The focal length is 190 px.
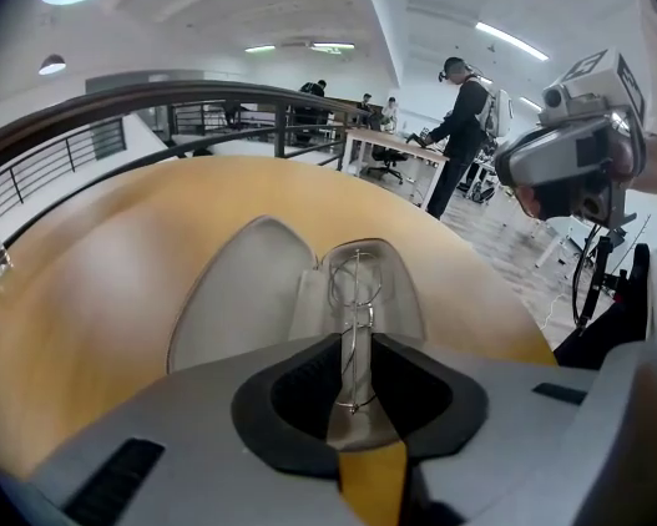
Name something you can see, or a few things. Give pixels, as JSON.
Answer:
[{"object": "glasses", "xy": [355, 298]}]

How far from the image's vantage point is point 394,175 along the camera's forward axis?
2.812 metres

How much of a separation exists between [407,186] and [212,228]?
10.252 ft

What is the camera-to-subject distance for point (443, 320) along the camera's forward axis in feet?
0.559

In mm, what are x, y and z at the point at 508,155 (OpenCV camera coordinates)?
(113, -67, 75)

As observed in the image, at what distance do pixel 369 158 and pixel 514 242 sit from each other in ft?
9.208

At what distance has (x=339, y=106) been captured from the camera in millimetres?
1458

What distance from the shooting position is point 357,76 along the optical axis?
377.2cm

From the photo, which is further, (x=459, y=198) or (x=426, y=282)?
(x=459, y=198)

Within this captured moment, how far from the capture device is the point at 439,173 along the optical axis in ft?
4.573

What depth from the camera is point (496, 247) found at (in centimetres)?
171.5

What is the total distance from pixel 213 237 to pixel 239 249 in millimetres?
112

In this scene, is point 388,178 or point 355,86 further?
point 355,86

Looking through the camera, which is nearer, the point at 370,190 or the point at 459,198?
the point at 370,190

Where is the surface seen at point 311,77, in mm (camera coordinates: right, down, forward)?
(-683, -5179, 3888)

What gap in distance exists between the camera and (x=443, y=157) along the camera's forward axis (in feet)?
4.271

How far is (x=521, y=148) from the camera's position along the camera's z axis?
7.0 centimetres

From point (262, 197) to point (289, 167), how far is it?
18.0 centimetres
